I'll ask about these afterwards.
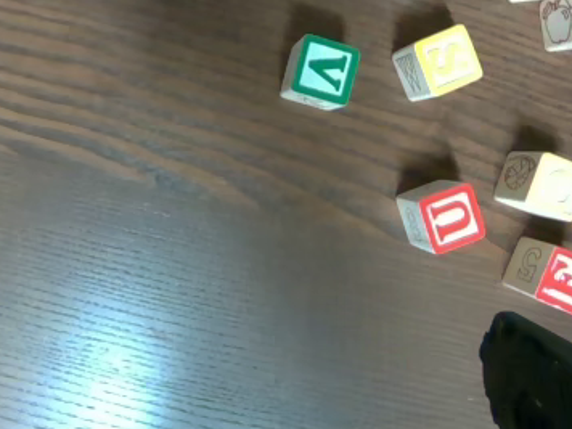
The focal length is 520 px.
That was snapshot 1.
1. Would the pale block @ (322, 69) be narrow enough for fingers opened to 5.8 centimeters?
yep
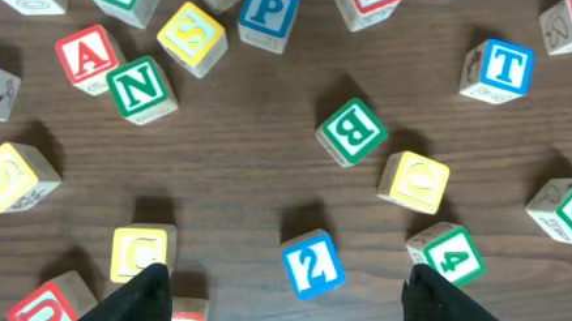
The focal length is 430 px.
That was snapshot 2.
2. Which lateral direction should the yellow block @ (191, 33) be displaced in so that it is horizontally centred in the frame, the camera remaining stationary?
right
